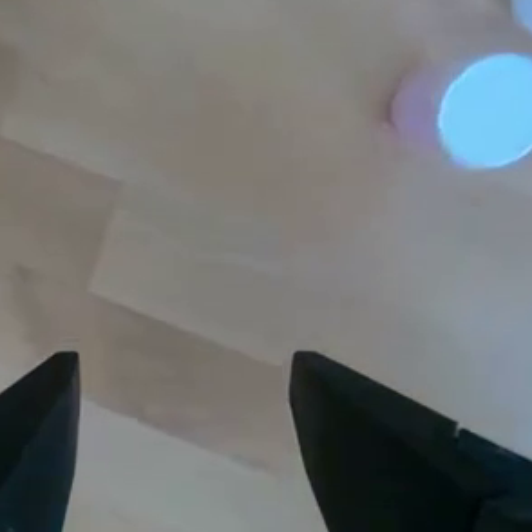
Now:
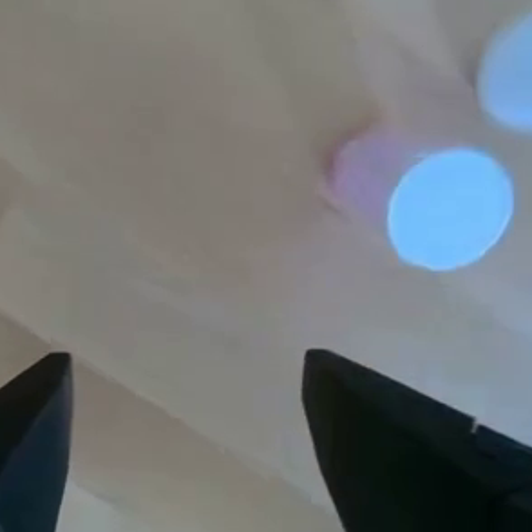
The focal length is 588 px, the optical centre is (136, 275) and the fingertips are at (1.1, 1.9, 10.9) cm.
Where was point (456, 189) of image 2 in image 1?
[499, 89]
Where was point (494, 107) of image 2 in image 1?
out of view
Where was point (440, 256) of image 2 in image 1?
[494, 154]
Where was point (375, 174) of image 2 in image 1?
[424, 101]
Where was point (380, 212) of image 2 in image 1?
[433, 131]
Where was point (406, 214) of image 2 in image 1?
[454, 121]
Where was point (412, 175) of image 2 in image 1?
[454, 87]
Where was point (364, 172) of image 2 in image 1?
[415, 106]
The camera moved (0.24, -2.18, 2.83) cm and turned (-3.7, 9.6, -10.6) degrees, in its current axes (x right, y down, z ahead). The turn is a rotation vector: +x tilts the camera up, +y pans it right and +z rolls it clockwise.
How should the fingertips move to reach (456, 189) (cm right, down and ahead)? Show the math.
In image 1: (499, 89)
Lens distortion: small
Corrected for the turn = (499, 89) rotated by (3.7, -9.6, 10.6) degrees = (409, 122)
Parallax in y = 122 - 189 = -67 px
Pixels from centre = 122 - 275 = -153 px
Depth = (focal length × move down - pixels from centre × move ahead) / parallax = (588 × (-2.18) - (-153) × 2.83) / (-67) = (-1281.84 - (-432.99)) / (-67) = -848.85 / (-67) = 12.7 cm
Right of the camera = (x - centre x) × depth / focal length = (456 - 136) × 12.7 / 588 = 6.9 cm
Down from the camera = (y - centre y) × depth / focal length = (189 - 275) × 12.7 / 588 = -1.9 cm
From the fingertips = (right, down, depth) - fingertips = (6.9, -1.9, 12.7) - (1.1, 1.9, 10.9) = (5.8, -3.8, 1.8) cm
Would the fingertips close on that exact spot? no
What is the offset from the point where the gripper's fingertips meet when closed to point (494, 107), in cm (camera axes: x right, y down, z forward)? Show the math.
In image 1: out of view, so can't triangulate
Depth by eye ≈ 17.0 cm
Right of the camera ≈ 10.5 cm
Down from the camera ≈ -4.9 cm
From the fingertips = (right, down, depth) - fingertips = (10.5, -4.9, 17.0) - (1.1, 1.9, 10.9) = (9.4, -6.8, 6.1) cm
Would the fingertips close on that exact spot? no
